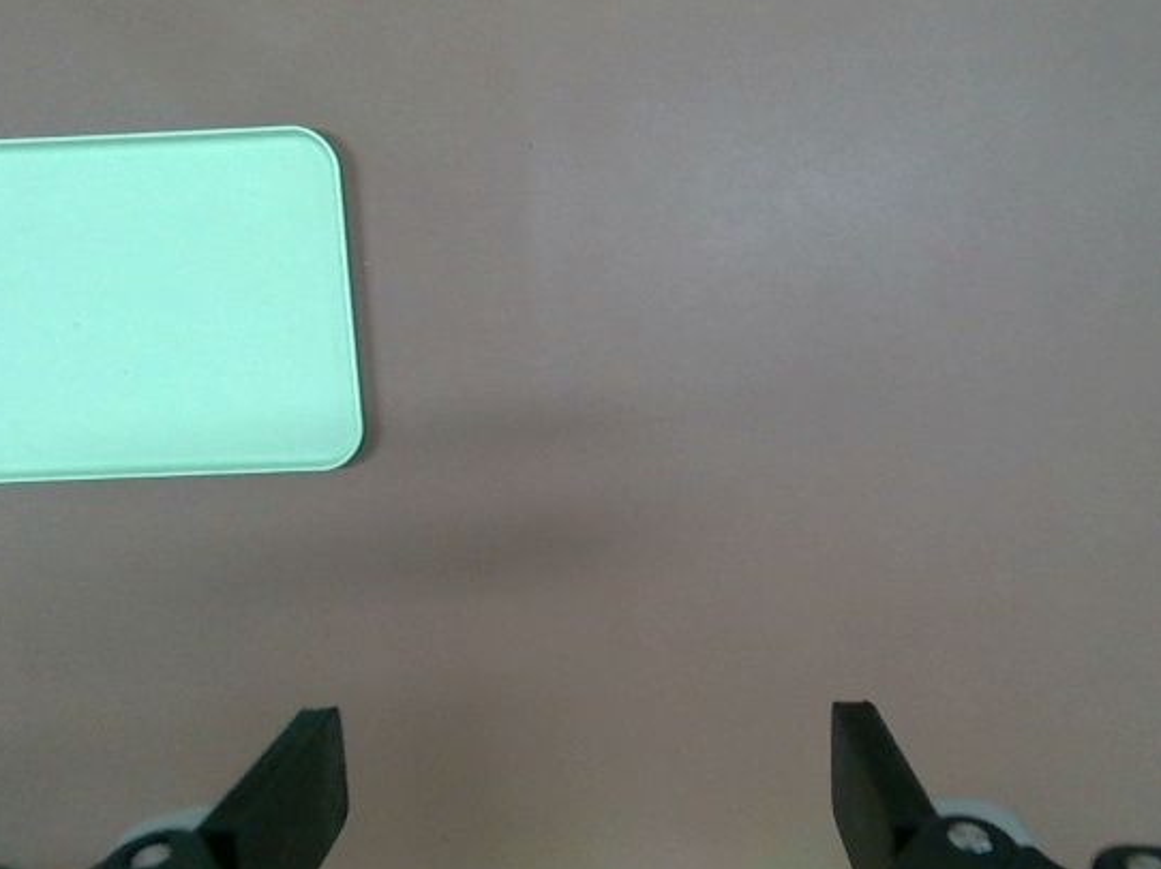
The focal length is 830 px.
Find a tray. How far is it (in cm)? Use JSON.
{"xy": [155, 302], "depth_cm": 64.9}
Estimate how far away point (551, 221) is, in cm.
63.6
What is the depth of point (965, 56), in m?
0.610
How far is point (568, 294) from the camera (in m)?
0.645
